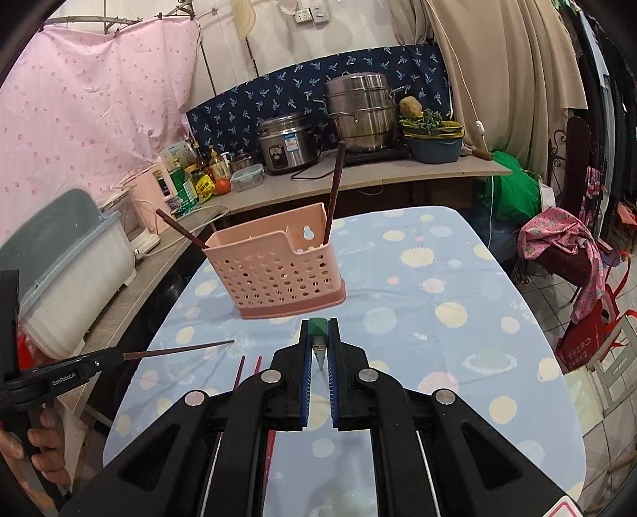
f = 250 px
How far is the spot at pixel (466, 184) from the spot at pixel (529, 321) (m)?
0.730 m
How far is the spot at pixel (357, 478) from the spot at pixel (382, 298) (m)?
0.259 m
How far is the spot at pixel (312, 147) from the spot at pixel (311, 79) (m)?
0.402 m
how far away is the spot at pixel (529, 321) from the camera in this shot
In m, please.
0.246 m
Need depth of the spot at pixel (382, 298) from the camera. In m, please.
0.368 m
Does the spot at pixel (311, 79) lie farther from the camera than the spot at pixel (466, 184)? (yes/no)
Yes
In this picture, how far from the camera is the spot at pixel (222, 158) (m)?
1.171 m
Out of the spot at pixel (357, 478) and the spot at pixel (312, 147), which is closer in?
The spot at pixel (357, 478)
